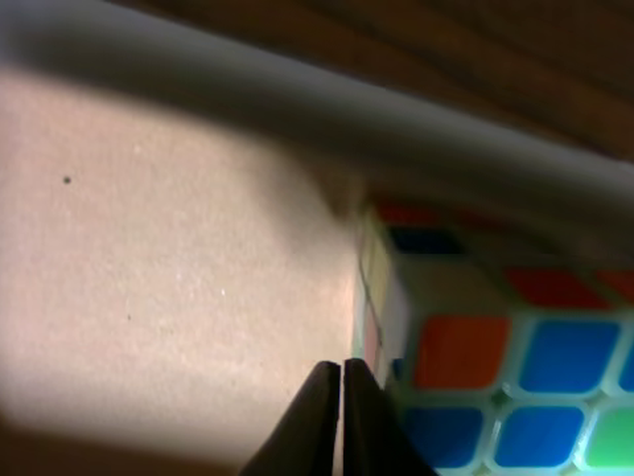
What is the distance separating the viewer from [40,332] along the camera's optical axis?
13.6cm

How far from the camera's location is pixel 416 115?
0.372ft

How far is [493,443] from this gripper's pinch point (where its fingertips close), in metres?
0.03

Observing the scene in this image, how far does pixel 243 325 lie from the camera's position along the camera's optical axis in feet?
0.44

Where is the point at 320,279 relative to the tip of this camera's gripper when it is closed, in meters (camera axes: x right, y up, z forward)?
(-0.004, 0.022, 0.034)

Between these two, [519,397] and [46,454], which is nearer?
[519,397]

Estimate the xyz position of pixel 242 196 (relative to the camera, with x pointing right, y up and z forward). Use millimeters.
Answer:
(-21, 12, 121)

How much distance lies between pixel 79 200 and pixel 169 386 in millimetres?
66

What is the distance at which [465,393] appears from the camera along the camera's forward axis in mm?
72

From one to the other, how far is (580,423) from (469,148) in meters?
0.07

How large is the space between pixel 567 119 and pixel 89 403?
17.3 centimetres

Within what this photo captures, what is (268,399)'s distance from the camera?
0.477 feet

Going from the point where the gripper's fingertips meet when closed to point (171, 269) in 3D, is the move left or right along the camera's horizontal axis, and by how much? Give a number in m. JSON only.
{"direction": "left", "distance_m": 0.048}

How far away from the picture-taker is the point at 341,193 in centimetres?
12.1

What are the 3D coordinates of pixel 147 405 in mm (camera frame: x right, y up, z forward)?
(-56, -56, 146)

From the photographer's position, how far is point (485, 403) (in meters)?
0.07

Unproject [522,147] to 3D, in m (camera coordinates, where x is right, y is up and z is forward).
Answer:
(0.057, 0.025, 0.116)

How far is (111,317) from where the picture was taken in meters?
0.13

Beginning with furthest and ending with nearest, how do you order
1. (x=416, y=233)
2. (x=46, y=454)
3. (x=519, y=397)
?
(x=46, y=454)
(x=416, y=233)
(x=519, y=397)

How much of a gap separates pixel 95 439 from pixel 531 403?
0.472 ft

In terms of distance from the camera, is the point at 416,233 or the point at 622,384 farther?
the point at 416,233

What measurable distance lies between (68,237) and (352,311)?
8.5cm

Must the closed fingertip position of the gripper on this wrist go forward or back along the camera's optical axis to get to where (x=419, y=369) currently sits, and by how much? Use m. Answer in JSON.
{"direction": "back", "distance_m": 0.024}

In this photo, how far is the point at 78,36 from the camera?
0.349ft

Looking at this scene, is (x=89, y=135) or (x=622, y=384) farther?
(x=89, y=135)

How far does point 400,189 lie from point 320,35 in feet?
0.15

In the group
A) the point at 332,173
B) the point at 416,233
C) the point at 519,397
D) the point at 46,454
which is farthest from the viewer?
the point at 46,454
